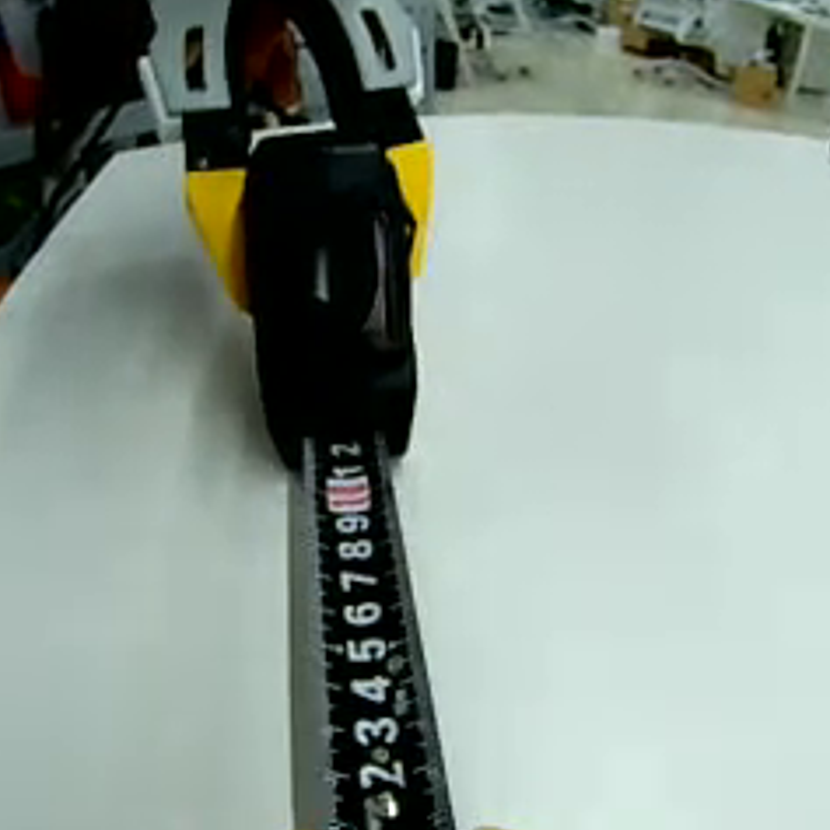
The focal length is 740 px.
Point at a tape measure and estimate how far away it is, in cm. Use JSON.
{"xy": [390, 821], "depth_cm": 11.7}
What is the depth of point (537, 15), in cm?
472.2
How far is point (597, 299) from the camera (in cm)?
30.3
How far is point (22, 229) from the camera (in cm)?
130.7
